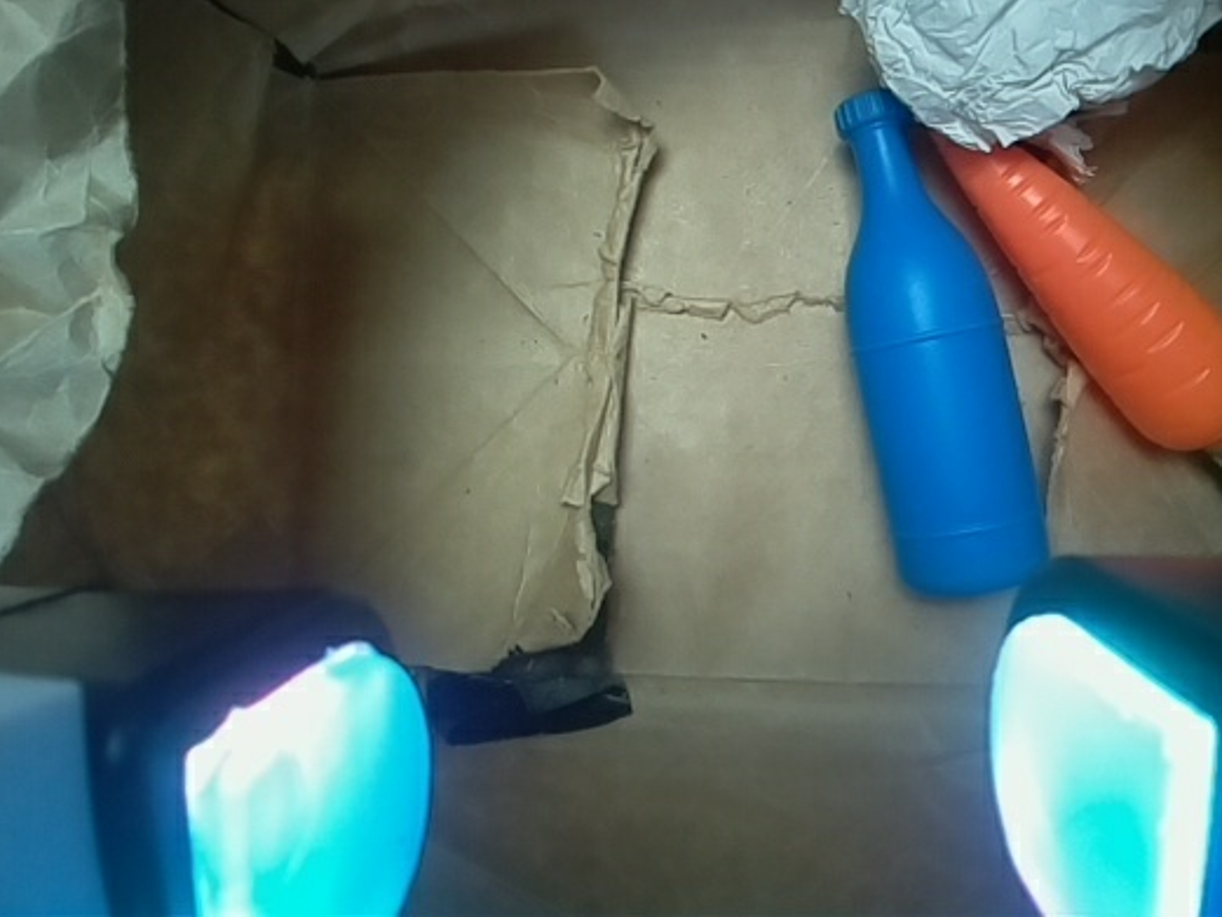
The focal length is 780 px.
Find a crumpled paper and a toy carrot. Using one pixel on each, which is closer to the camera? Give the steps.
Crumpled paper: at (1019, 15), depth ≈ 13.7 cm
Toy carrot: at (1112, 313), depth ≈ 15.8 cm
Comparison: 13.7 < 15.8
Closer: crumpled paper
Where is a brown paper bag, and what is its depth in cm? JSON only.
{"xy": [421, 378], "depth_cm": 19.8}
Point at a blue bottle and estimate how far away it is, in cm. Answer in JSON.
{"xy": [941, 378], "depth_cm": 15.8}
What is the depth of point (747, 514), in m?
0.19
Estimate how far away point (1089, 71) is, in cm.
14.1
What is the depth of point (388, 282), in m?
0.20
